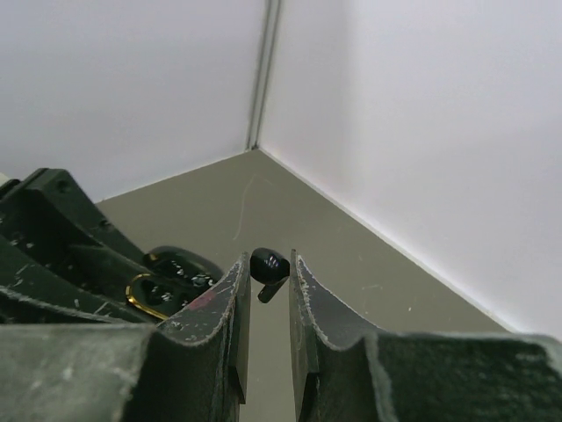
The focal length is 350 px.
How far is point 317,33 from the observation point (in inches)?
29.12

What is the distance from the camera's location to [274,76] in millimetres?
866

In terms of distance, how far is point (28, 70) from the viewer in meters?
0.528

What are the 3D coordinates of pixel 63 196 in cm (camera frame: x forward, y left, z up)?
(19.4, 12.4, 1.0)

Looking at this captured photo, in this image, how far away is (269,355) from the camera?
0.097 metres

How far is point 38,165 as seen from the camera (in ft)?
2.027

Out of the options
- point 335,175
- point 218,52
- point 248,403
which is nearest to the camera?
point 248,403

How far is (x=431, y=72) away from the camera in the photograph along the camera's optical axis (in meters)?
0.612

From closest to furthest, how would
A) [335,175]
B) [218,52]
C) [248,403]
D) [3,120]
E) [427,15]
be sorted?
1. [248,403]
2. [3,120]
3. [427,15]
4. [218,52]
5. [335,175]

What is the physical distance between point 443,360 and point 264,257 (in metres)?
0.103

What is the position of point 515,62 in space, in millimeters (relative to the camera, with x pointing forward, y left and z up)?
(524, -361, 233)

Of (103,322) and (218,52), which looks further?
(218,52)

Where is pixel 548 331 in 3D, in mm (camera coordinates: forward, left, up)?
(630, -495, -217)

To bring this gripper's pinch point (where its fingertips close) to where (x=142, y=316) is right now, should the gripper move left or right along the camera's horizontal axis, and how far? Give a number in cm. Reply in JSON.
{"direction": "left", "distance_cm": 7.4}

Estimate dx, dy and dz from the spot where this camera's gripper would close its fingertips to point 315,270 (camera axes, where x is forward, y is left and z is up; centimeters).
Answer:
(52.3, -7.1, -9.0)

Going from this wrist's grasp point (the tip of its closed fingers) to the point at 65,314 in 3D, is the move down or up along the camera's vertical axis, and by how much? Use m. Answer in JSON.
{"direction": "down", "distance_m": 0.031}

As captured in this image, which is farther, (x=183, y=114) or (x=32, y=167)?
(x=183, y=114)

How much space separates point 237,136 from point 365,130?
1.211 ft

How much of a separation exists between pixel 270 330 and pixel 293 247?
61.4 cm

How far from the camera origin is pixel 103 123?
659mm

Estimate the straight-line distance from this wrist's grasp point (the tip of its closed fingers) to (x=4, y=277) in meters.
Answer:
0.128

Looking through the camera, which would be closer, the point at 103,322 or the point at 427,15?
the point at 103,322

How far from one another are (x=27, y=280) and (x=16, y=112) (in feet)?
1.711

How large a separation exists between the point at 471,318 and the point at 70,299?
68.8cm

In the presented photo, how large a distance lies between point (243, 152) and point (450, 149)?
0.555m

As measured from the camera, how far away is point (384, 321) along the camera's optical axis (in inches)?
23.89

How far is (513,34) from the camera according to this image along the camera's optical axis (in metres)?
0.514
